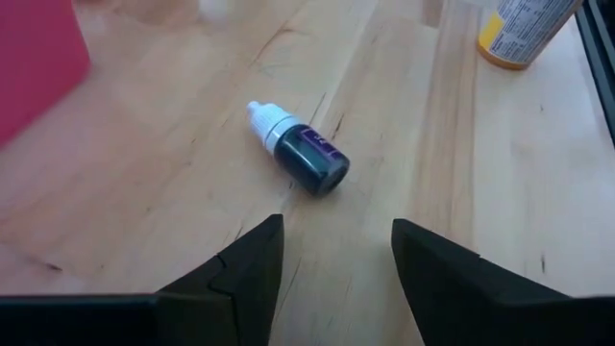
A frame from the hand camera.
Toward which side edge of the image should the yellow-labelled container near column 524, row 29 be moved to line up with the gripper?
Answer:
left
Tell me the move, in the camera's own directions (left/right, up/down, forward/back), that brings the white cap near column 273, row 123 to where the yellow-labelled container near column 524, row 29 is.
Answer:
0.133 m to the right / 0.060 m up / 0.048 m forward
